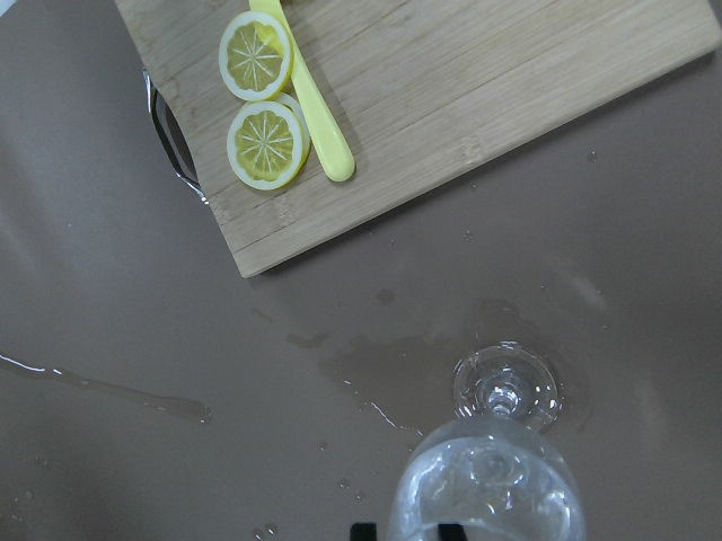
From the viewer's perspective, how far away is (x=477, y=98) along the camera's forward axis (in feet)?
1.043

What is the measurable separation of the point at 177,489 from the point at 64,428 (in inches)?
5.02

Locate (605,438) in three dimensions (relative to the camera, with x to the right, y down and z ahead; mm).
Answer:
(158, 111, 339)

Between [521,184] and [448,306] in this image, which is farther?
[448,306]

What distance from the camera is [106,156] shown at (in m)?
0.426

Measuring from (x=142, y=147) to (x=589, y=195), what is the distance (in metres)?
0.331

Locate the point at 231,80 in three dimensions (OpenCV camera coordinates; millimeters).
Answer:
(-90, -130, 359)

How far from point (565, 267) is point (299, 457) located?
0.247 metres

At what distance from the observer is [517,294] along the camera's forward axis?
343mm

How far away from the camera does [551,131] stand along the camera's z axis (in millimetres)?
322

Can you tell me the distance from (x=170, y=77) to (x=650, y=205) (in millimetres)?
334

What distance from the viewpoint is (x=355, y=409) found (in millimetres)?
391

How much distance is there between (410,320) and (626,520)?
0.192 m

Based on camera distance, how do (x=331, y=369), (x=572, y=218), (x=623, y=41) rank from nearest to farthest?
(x=623, y=41), (x=572, y=218), (x=331, y=369)

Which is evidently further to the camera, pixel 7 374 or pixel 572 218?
pixel 7 374

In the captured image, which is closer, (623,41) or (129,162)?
(623,41)

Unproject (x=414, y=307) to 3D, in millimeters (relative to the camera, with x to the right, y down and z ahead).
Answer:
(37, 27, 366)

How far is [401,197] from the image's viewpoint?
0.342 meters

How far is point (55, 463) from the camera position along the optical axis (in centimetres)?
49.5

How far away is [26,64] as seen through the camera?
1.433 feet

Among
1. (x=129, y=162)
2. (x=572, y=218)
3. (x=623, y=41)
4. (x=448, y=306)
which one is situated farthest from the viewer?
(x=129, y=162)

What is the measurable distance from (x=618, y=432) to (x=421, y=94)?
0.823 feet

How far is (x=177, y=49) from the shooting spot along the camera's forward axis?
37.4 centimetres
